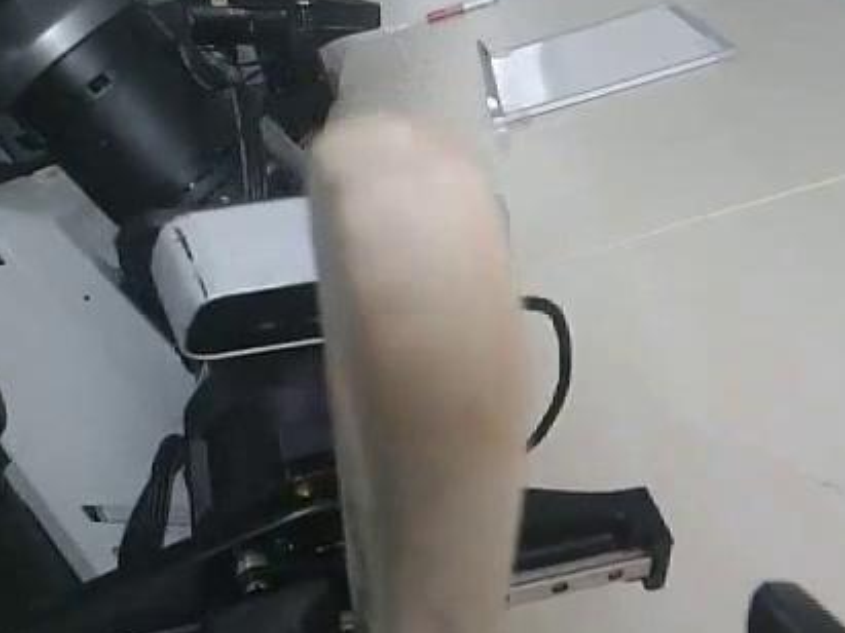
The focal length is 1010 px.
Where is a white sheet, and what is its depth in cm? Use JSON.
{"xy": [605, 54], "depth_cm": 137.0}
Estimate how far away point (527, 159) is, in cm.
104.4
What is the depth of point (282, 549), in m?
0.231
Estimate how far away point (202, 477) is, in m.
0.250
